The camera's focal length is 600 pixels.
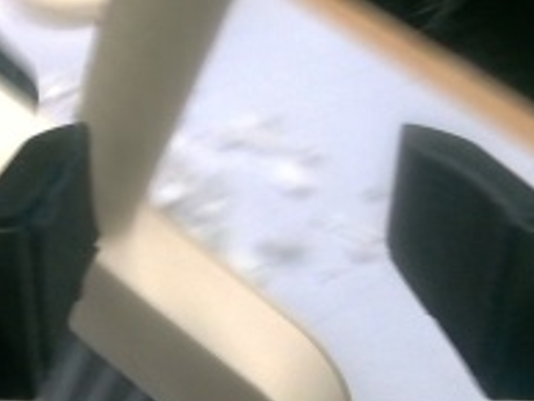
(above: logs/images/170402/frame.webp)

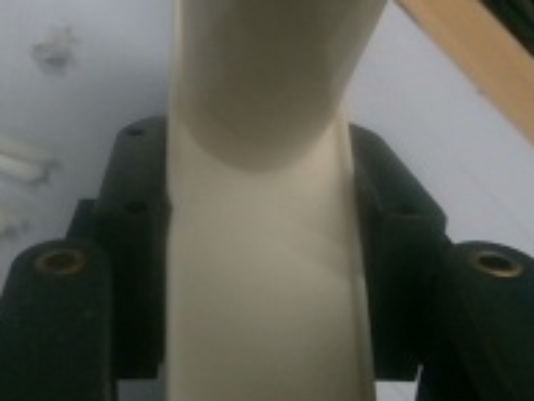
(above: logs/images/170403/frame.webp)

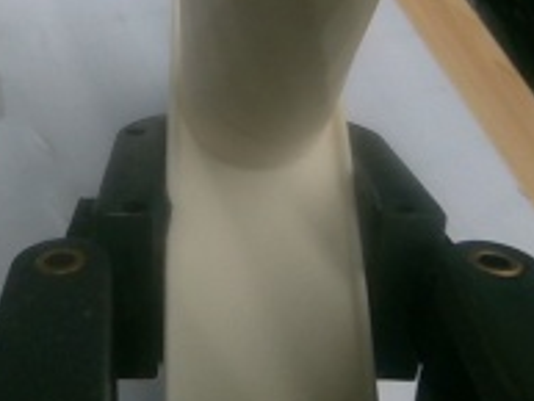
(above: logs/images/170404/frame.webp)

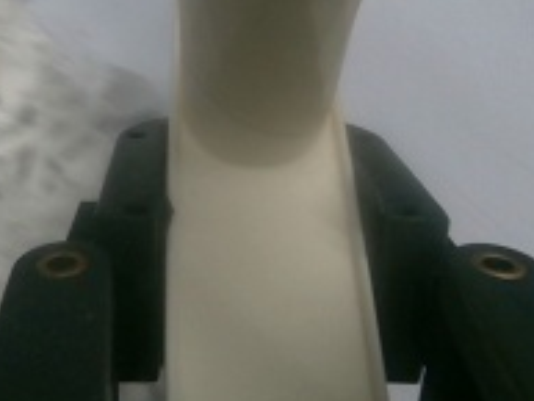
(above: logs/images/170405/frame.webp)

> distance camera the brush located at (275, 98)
Estimated at 0.09 m.
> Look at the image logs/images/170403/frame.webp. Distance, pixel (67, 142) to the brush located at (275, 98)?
Roughly 0.10 m.
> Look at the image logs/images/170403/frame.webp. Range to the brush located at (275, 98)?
The brush located at (275, 98) sits about 0.09 m away.
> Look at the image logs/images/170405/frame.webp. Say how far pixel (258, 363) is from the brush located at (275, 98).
Estimated: 0.04 m.
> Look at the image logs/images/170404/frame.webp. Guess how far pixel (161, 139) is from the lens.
Looks like 0.10 m.
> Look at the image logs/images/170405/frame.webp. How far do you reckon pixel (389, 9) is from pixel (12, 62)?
Straight line: 0.15 m.
